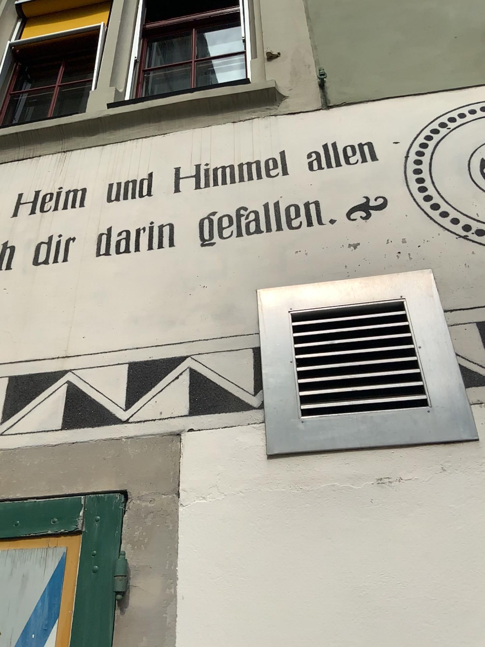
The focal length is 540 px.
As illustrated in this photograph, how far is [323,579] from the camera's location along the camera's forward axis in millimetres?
1317

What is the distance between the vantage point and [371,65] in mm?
2285

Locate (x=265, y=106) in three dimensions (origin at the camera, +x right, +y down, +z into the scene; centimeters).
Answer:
(10, -89, 228)

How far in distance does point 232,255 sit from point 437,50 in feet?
4.25

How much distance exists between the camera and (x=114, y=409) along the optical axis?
5.48 ft

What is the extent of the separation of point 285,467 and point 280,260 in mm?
708

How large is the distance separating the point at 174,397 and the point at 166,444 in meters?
0.15

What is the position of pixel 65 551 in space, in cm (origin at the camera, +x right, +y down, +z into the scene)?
(-48, 64, 147)

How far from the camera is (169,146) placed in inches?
89.1

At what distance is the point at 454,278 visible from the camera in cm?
169

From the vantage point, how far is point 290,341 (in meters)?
1.69

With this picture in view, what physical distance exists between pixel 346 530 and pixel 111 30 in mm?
2728

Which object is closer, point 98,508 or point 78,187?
point 98,508

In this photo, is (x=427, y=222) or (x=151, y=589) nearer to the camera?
(x=151, y=589)

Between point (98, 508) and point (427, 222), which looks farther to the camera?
point (427, 222)

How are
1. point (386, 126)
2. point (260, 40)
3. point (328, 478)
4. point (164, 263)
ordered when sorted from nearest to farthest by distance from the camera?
point (328, 478)
point (164, 263)
point (386, 126)
point (260, 40)

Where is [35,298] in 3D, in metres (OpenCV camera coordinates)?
(-0.74, -0.07, 1.95)

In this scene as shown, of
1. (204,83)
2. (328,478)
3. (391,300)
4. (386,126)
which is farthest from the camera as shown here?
(204,83)

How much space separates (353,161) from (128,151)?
95 centimetres

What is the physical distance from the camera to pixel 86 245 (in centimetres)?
204

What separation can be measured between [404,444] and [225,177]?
121 cm

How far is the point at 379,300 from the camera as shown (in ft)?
5.61

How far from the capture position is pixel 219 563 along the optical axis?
138 cm
